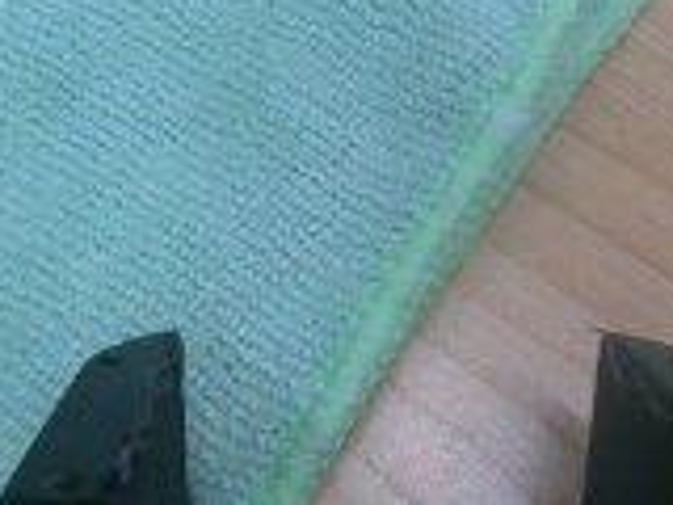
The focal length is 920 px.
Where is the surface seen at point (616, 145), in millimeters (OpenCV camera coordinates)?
(39, -15, 133)

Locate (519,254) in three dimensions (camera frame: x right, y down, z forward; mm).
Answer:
(24, 1, 124)

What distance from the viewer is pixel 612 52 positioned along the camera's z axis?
0.462 feet

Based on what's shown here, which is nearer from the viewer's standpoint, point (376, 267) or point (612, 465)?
point (612, 465)

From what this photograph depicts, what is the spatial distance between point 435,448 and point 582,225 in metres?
0.038

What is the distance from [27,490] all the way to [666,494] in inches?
2.04

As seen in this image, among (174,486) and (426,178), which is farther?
(426,178)

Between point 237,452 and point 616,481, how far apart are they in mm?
38

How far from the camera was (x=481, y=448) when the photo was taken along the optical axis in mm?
111

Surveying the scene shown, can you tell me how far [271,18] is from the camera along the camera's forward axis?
0.127 meters

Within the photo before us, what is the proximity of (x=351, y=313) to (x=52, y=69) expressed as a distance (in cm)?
5.3

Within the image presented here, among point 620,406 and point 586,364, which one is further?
point 586,364

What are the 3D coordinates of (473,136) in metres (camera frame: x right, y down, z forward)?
(0.018, -0.015, 0.124)

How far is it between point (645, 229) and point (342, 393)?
0.159 ft

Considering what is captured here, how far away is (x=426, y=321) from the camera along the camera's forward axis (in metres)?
0.119

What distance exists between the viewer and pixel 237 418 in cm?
9.6

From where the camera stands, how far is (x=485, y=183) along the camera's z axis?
126mm

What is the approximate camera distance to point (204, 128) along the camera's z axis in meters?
0.116

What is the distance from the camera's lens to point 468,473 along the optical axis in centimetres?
11.0

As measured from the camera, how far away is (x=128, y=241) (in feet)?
0.347

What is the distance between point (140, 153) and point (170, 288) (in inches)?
0.81
